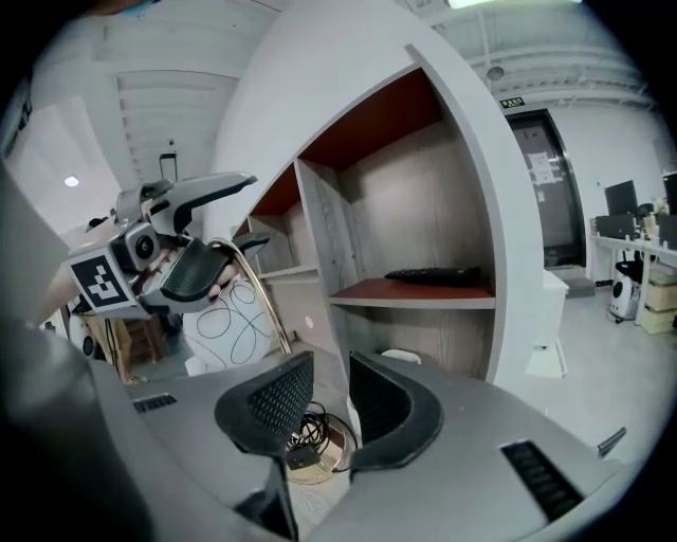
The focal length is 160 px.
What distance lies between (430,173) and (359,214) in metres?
0.18

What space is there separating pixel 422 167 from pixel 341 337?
36.8 centimetres

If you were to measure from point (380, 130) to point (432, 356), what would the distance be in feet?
1.57

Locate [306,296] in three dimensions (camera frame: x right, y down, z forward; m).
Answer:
(-0.122, 0.100, 0.601)

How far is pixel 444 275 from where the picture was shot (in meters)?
0.20

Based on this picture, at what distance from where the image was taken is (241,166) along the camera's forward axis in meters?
0.83

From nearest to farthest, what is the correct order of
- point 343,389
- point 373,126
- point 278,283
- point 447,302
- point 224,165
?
point 447,302
point 373,126
point 343,389
point 278,283
point 224,165

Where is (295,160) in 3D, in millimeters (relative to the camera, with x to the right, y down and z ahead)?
(-83, -217, 273)

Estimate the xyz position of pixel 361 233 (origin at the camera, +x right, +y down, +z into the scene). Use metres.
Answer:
(0.056, -0.090, 0.374)

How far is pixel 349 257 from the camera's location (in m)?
0.35

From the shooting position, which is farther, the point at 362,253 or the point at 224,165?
the point at 224,165

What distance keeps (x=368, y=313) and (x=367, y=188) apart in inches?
11.76

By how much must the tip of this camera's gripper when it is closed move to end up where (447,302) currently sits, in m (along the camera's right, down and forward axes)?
(0.131, -0.018, 0.051)

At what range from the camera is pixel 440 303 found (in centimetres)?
16.4

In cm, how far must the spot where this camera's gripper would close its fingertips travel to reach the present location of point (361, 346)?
29.0

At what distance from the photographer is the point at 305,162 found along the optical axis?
28.5cm

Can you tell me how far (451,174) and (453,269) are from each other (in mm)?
171

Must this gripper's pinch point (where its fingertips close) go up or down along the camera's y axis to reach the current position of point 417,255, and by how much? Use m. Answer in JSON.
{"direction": "up", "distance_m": 0.083}

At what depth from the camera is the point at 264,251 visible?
20.98 inches

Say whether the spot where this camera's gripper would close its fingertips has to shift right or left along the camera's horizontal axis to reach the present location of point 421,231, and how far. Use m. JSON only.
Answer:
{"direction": "right", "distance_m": 0.167}

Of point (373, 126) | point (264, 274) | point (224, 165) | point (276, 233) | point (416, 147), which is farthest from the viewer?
point (224, 165)

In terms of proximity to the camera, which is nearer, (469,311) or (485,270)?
(485,270)

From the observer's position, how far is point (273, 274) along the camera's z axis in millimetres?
442

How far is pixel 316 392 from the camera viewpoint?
0.38m

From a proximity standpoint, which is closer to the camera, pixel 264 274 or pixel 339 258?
pixel 339 258

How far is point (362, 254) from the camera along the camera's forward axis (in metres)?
0.38

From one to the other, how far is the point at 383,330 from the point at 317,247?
0.27 m
